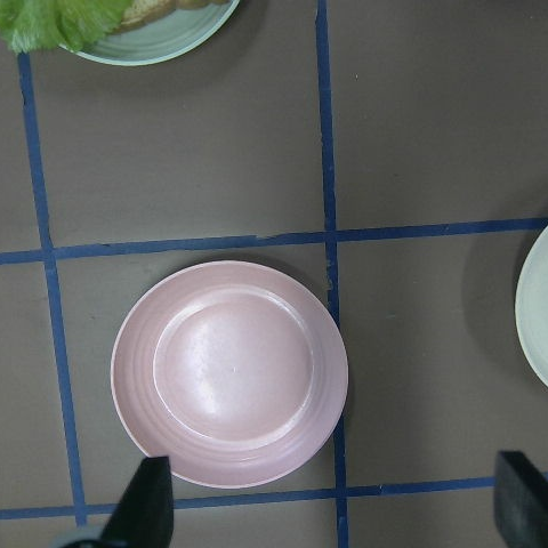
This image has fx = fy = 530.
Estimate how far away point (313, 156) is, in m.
0.451
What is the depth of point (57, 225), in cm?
45.4
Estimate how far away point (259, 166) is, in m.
0.452
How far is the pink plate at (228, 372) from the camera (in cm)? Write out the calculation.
Real size: about 20.3 cm
Edges: (135, 305), (324, 441)
Size in the image = sqrt((324 - 135)^2 + (441 - 305)^2) = 233 px
Depth = focal length * real size / size in the image = 530 * 20.3 / 233 = 46.2 cm
